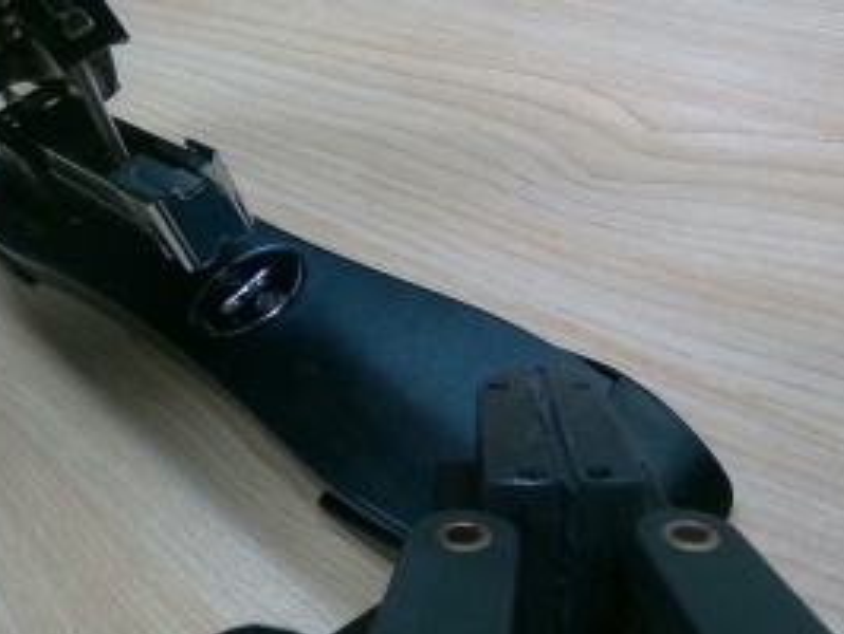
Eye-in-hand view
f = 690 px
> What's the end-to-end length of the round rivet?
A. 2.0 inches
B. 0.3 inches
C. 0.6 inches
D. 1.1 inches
D
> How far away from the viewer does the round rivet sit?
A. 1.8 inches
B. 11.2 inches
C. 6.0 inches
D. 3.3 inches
C
